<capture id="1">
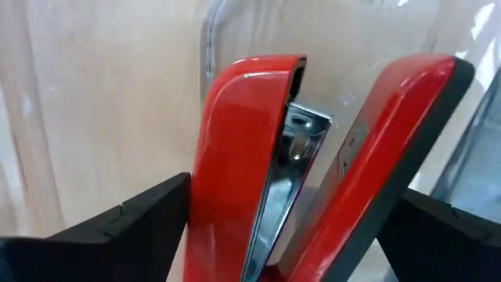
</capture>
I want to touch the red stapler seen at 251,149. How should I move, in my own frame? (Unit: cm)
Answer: left by 1.0; up by 2.7; back by 2.3
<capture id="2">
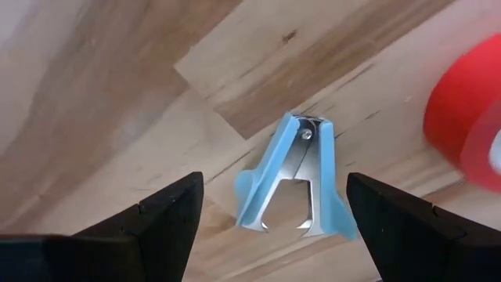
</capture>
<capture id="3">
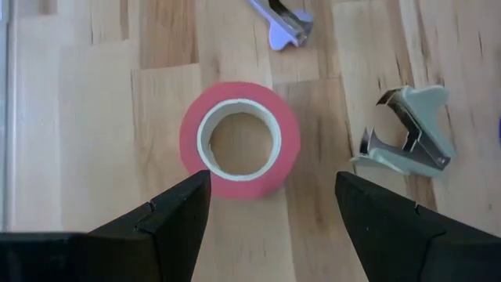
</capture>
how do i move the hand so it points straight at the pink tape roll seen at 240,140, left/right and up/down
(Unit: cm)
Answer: left by 1.7; up by 0.4
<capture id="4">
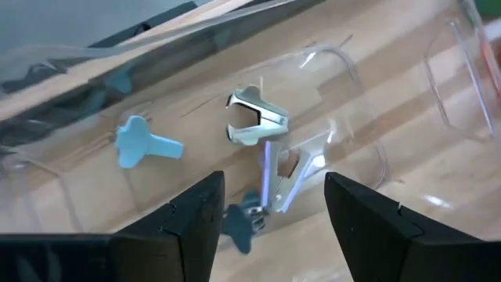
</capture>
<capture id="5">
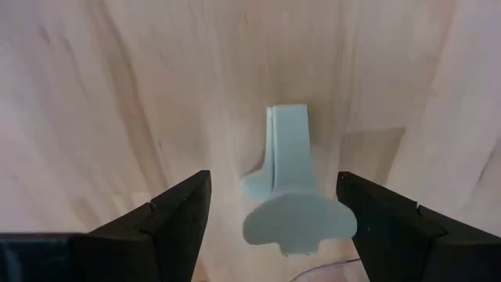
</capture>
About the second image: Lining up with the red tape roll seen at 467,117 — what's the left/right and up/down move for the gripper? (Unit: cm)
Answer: right by 6.5; up by 3.4
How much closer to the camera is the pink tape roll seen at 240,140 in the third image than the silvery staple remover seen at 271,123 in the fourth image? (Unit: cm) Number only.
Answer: 6.7
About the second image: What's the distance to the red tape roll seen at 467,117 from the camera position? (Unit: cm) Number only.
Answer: 8.7
